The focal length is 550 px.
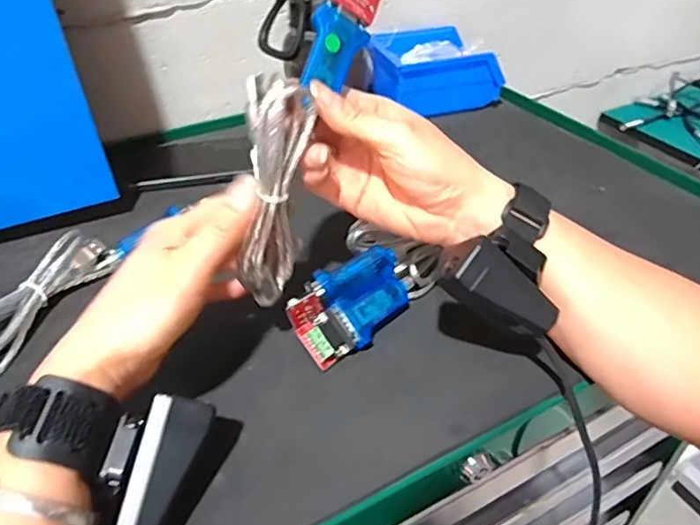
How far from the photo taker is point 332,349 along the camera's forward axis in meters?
0.353

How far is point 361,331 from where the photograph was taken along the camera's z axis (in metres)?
0.366

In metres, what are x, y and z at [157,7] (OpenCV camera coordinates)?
(-0.192, -0.254, 0.542)

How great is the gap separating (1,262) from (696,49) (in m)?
1.164

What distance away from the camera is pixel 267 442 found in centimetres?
31.6

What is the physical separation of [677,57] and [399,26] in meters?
0.623

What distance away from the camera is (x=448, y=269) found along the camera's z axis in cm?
30.8

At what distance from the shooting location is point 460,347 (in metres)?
0.372

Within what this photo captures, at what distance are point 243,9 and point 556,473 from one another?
548 millimetres

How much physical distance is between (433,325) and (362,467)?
11.6 cm

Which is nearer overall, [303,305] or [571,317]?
[571,317]

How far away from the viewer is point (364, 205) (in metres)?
0.358

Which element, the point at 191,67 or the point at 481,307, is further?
the point at 191,67

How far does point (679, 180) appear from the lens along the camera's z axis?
539 mm

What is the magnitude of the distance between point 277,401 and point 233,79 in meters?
0.423

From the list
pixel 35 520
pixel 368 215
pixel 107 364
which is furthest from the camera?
pixel 368 215

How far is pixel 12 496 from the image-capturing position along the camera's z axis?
0.713ft

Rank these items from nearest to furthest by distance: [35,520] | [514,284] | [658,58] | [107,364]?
1. [35,520]
2. [107,364]
3. [514,284]
4. [658,58]

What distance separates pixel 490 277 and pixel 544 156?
1.083ft

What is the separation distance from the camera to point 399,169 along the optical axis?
0.323 meters

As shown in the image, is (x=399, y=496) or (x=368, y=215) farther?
(x=368, y=215)

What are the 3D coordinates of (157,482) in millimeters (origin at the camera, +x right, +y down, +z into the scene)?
(-90, 102, 255)

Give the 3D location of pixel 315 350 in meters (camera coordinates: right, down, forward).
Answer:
(-0.022, 0.057, 0.356)
